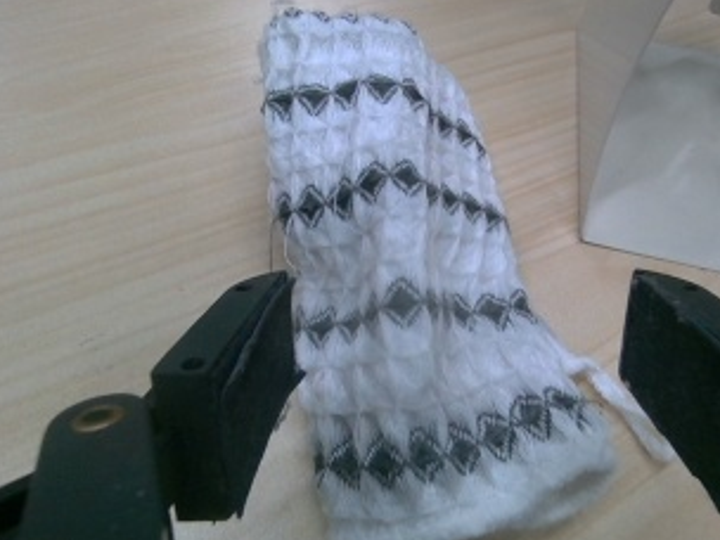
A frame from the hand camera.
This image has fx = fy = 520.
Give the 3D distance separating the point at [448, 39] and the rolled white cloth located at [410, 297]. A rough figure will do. 170 millimetres.
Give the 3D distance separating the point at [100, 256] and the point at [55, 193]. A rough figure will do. 33 millimetres.
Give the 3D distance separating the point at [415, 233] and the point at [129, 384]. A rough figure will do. 92 millimetres.
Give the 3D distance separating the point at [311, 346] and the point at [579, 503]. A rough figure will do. 79 millimetres.
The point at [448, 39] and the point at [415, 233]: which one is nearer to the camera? The point at [415, 233].
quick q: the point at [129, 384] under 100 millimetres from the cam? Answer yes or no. No.
